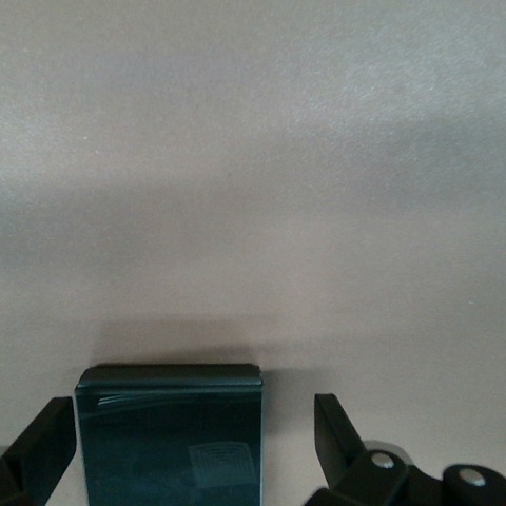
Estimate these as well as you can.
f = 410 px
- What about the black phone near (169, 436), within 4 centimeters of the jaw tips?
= yes
